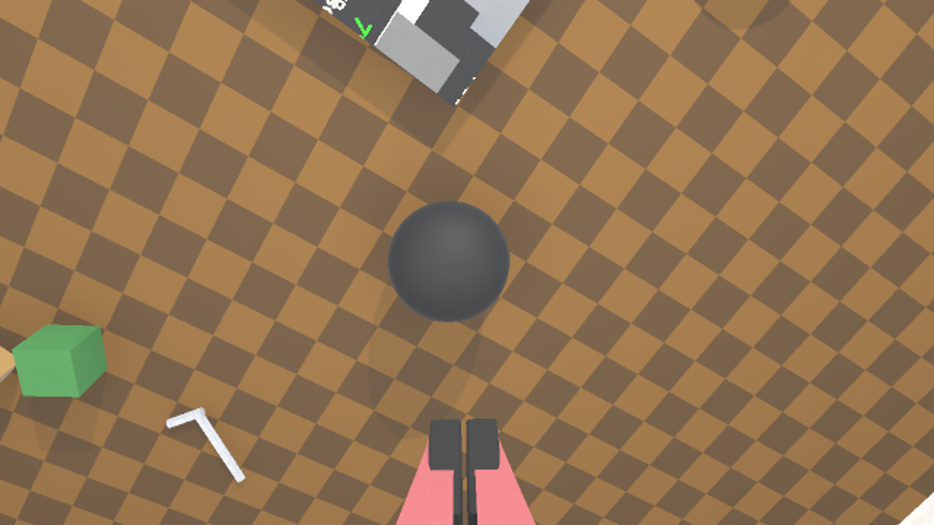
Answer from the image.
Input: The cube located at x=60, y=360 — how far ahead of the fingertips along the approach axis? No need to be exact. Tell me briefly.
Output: Approximately 5 in.
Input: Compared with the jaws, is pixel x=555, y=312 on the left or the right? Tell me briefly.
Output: Hmm, right.
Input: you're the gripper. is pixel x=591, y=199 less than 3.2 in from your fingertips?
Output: no
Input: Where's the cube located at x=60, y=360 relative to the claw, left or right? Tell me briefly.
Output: Left!
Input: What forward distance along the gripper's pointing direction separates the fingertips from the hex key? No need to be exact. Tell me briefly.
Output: 6 in more.
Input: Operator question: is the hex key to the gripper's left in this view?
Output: yes
